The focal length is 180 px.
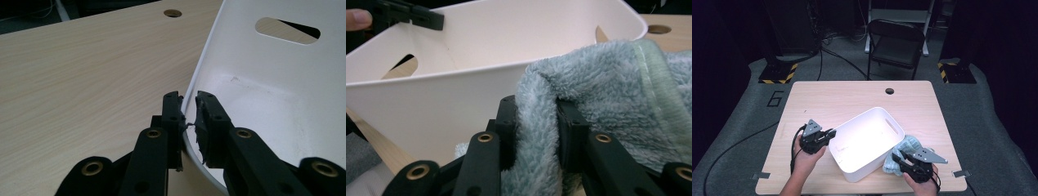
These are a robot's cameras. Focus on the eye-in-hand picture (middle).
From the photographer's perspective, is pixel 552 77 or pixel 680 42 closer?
pixel 552 77

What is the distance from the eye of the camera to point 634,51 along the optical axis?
7.8cm

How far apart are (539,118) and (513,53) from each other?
0.24 metres

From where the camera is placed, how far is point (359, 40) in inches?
9.26

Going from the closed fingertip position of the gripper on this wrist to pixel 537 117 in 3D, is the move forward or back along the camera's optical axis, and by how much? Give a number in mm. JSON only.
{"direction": "back", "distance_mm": 33}

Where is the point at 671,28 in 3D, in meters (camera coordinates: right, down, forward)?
(0.334, -0.152, 0.386)

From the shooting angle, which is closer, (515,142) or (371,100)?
(515,142)

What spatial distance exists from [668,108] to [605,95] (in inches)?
0.95

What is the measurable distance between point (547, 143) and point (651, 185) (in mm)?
37

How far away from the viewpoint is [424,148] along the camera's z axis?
0.20 m

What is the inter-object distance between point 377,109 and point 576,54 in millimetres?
177

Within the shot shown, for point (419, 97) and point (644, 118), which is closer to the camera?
point (644, 118)

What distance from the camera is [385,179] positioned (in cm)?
28.3

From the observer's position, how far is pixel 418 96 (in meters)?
0.15

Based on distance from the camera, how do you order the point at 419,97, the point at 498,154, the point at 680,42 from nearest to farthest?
the point at 498,154
the point at 419,97
the point at 680,42

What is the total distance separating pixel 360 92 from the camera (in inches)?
5.76

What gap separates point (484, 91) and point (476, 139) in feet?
0.20

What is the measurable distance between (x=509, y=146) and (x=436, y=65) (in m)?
0.26

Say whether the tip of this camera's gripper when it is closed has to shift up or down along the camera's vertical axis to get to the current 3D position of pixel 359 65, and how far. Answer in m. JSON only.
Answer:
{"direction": "up", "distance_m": 0.040}

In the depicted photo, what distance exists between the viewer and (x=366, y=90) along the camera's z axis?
14.5 cm

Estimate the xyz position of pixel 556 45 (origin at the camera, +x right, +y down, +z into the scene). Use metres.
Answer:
(0.061, -0.086, 0.289)

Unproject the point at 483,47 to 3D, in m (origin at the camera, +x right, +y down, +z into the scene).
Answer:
(-0.059, -0.084, 0.297)

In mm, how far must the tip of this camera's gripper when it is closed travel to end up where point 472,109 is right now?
64

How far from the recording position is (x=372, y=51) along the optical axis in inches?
7.76

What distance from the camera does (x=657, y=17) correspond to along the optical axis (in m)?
0.43

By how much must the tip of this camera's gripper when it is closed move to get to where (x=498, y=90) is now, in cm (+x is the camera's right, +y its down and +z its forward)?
(-2.2, -1.2, 0.9)

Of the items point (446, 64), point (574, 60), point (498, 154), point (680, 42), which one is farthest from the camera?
point (680, 42)
